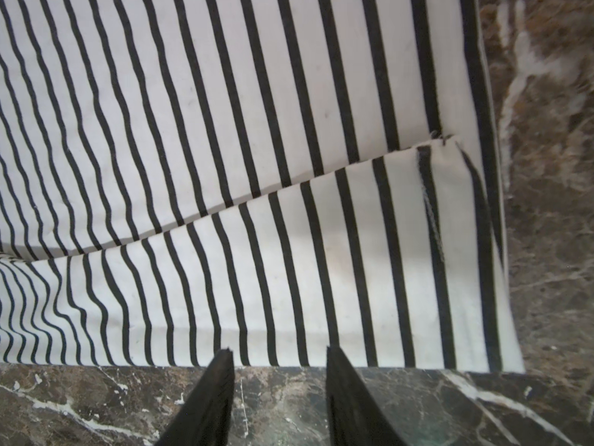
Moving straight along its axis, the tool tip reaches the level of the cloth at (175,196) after 8.6 cm.
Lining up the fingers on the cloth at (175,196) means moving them 6.7 cm left and 2.6 cm up.
